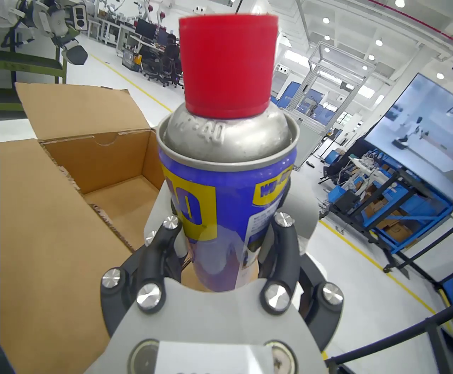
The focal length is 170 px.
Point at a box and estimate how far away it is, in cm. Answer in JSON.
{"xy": [92, 159], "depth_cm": 33.7}
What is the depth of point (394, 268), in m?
2.017
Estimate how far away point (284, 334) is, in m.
0.048
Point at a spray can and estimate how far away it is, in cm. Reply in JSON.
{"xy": [227, 146], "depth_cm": 6.3}
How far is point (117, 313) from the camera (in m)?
0.060
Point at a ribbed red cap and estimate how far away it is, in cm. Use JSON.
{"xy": [227, 52], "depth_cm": 5.1}
